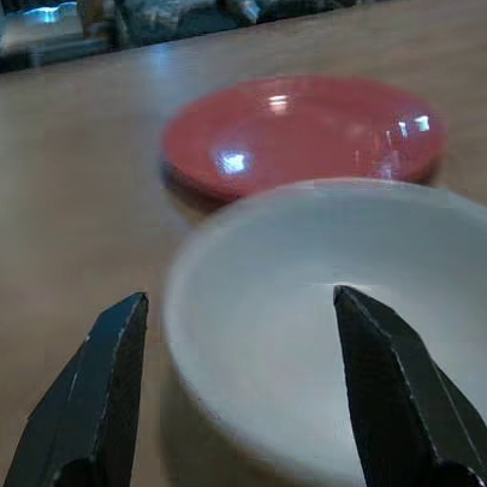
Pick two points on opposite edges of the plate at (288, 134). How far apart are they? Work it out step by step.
Physical size: about 20.1 cm
Opposite edges: (165, 147), (440, 120)
Size in the image = sqrt((440 - 165)^2 + (147 - 120)^2) = 276 px
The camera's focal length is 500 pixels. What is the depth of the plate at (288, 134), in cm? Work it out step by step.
Distance from the camera = focal length * physical size / size in the image = 500 * 20.1 / 276 = 36.4 cm
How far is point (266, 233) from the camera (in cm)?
24.0
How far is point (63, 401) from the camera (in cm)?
7.4
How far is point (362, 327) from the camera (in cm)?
9.3
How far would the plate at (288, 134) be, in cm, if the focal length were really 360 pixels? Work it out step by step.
Distance from the camera = focal length * physical size / size in the image = 360 * 20.1 / 276 = 26.2 cm
